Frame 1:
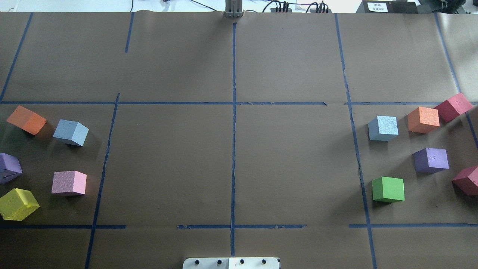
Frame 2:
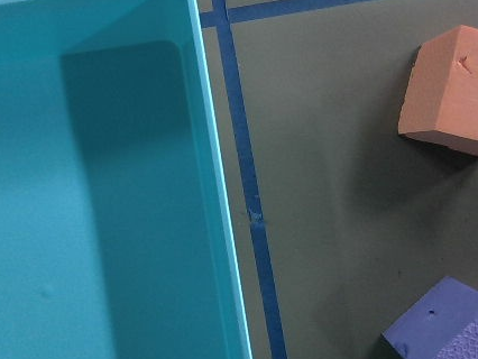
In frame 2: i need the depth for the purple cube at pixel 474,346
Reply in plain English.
The camera sees the purple cube at pixel 474,346 at a depth of 31.2 centimetres.
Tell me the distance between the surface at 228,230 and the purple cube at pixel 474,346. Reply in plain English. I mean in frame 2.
The estimated distance from the purple cube at pixel 474,346 to the surface at 228,230 is 16.8 centimetres.
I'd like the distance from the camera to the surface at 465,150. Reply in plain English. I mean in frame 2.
The camera sees the surface at 465,150 at a depth of 35.3 centimetres.
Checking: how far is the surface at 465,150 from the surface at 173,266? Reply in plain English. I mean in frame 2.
The Euclidean distance from the surface at 465,150 to the surface at 173,266 measures 20.8 centimetres.
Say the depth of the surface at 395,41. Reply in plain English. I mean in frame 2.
Looking through the camera, the surface at 395,41 is about 35.3 centimetres away.
